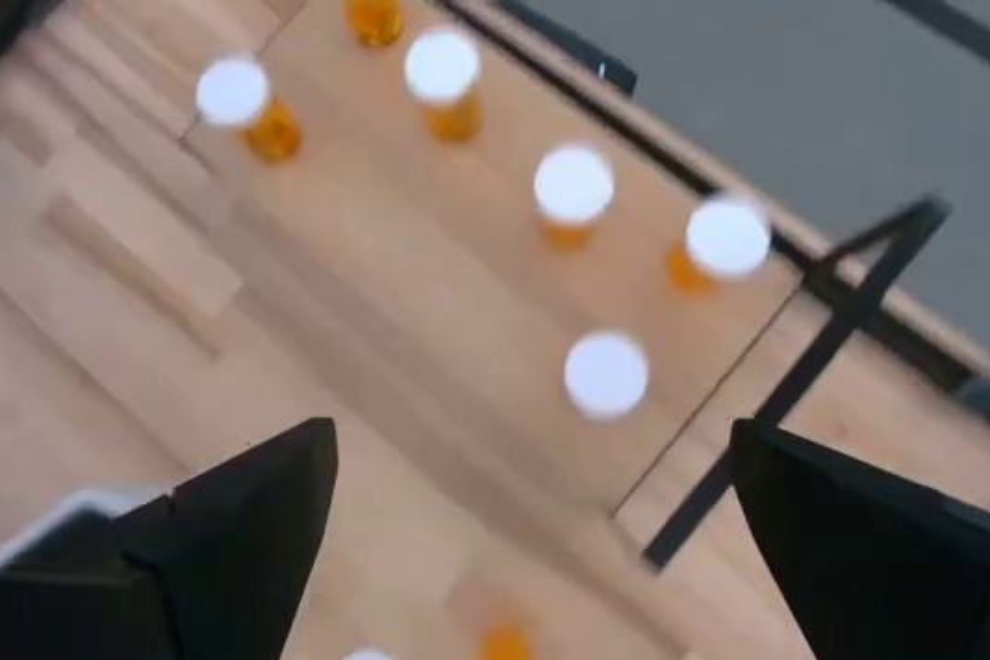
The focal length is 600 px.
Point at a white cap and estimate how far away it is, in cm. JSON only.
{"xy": [605, 362], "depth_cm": 32.8}
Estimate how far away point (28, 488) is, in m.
0.456
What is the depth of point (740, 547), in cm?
41.2
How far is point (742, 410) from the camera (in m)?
0.426
